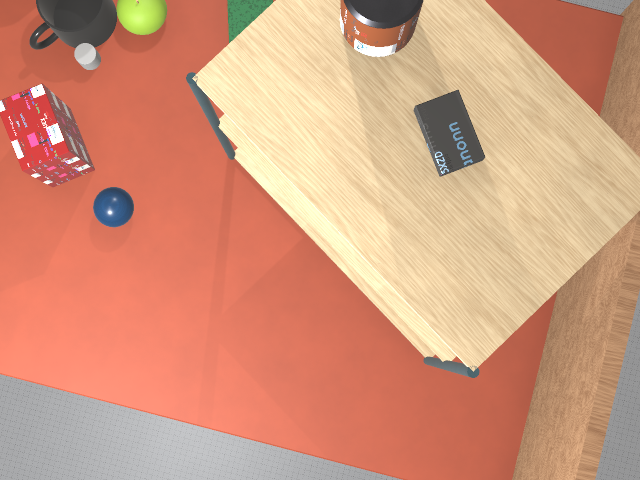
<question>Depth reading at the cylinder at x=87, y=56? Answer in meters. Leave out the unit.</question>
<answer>1.55</answer>
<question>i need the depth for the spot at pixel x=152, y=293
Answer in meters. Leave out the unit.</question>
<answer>1.55</answer>
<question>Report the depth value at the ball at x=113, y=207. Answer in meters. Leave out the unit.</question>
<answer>1.51</answer>
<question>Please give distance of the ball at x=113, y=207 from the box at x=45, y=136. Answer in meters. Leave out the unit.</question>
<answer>0.15</answer>
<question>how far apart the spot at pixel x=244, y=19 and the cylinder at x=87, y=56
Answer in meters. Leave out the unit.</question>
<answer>0.22</answer>
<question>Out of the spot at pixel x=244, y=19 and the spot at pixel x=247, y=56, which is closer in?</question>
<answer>spot at pixel x=247, y=56</answer>
